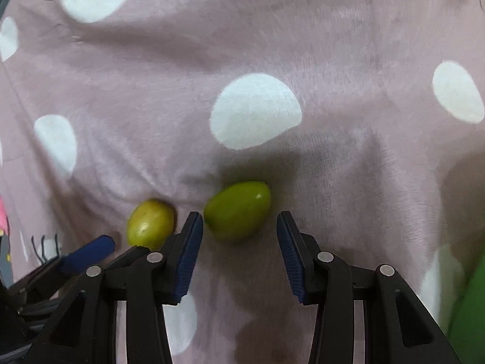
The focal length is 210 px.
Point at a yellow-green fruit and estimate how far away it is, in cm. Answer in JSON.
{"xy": [237, 211], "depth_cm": 12.0}
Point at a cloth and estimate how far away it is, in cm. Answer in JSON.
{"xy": [341, 65], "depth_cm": 14.6}
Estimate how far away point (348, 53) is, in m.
0.140
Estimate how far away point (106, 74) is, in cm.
15.5
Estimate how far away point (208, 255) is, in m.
0.138
